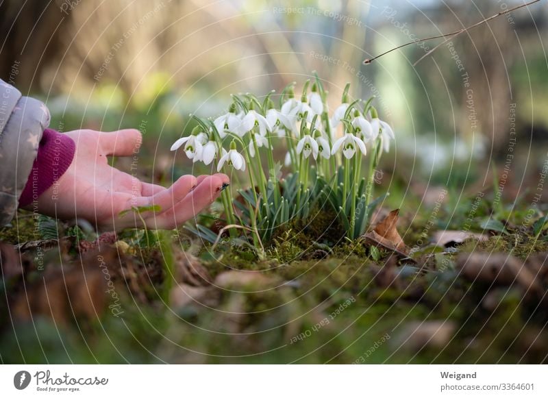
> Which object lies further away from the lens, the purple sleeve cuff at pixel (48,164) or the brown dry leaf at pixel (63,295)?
The purple sleeve cuff
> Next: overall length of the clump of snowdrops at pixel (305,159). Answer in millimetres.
155 mm
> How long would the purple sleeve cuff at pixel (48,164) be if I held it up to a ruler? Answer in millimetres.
58 mm
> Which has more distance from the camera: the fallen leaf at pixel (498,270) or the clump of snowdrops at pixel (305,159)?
The clump of snowdrops
